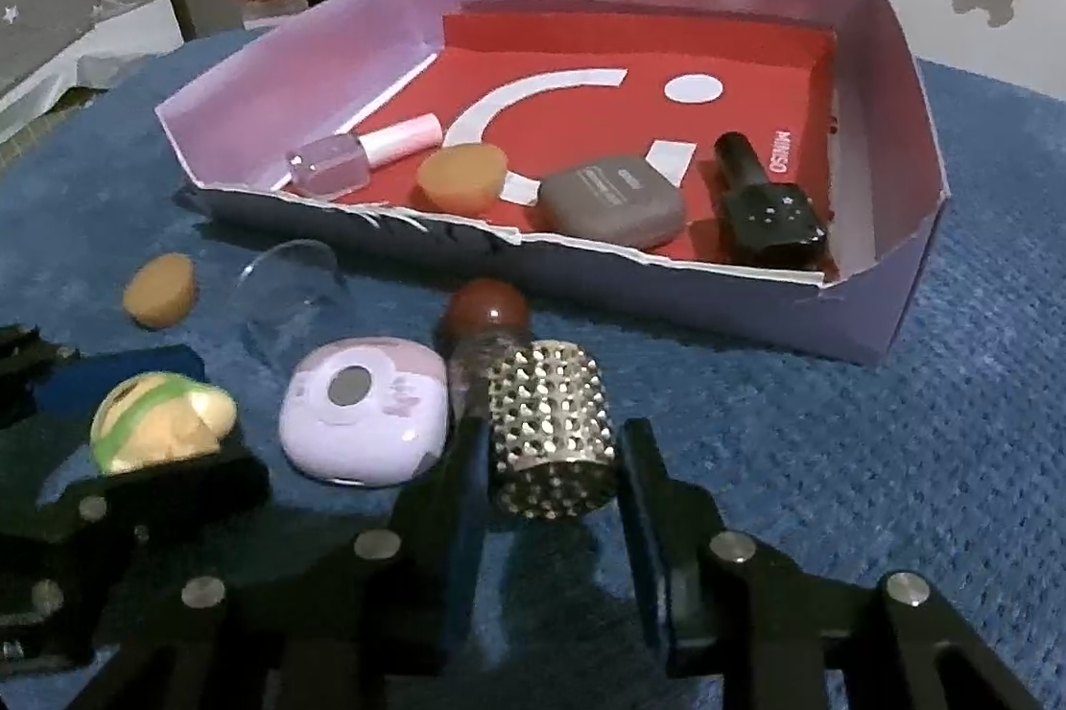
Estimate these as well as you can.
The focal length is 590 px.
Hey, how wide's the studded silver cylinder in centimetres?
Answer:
2.3 centimetres.
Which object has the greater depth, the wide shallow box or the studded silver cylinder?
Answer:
The wide shallow box.
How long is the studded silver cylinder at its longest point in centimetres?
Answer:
3.8 centimetres.
